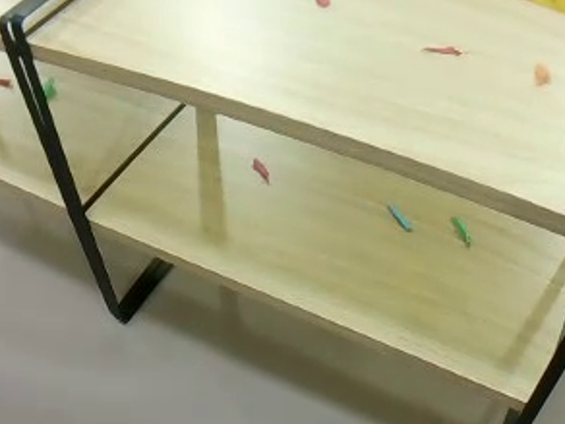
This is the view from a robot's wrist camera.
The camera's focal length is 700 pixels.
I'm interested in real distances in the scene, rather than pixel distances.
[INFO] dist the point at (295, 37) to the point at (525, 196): 0.18 m.
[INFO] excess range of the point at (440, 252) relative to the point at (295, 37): 0.11 m.
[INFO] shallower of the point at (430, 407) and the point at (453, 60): The point at (453, 60).
